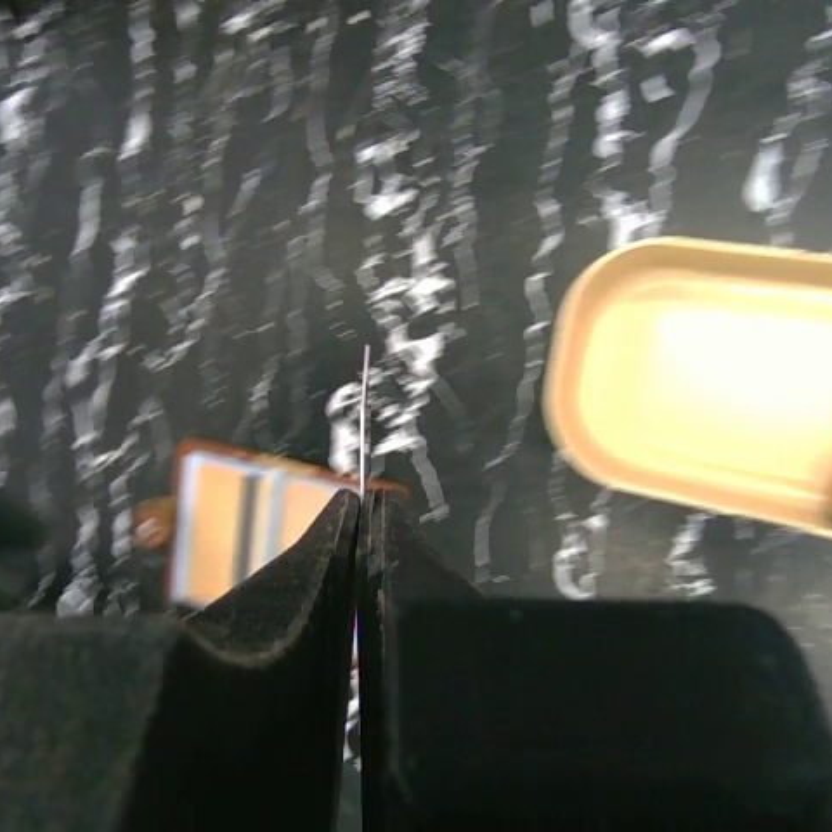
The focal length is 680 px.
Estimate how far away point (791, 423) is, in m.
0.29
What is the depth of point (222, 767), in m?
0.05
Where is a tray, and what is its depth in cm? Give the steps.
Position in the image: (716, 368)
Endpoints: (745, 513), (771, 249)
Span in the image = sqrt((771 - 745)^2 + (513 - 249)^2) = 265 px
Actual span ≈ 10.9 cm
Depth = focal length * actual span / span in the image = 680 * 10.9 / 265 = 28.0 cm
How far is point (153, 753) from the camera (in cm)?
3.7
